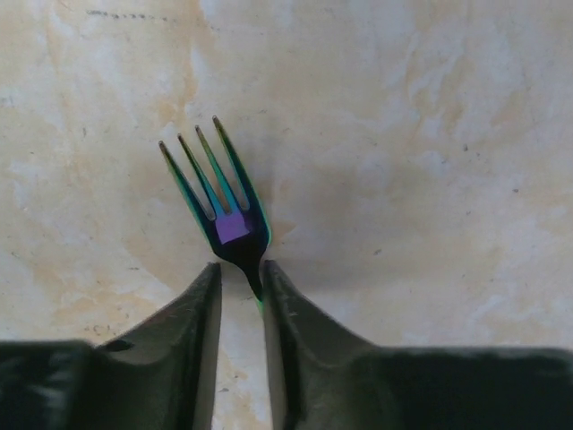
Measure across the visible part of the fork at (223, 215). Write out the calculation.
True size: about 2.3 cm
Endpoints: (200, 227), (258, 198)
Apparent size = sqrt((258 - 200)^2 + (227 - 198)^2) = 65 px
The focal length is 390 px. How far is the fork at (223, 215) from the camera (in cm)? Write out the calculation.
Distance from the camera = focal length * true size / apparent size = 390 * 2.3 / 65 = 13.8 cm
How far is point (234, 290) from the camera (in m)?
0.16
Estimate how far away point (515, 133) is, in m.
0.13
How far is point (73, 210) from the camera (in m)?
0.14
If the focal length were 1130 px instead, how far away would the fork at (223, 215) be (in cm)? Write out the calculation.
Distance from the camera = focal length * true size / apparent size = 1130 * 2.3 / 65 = 40.0 cm
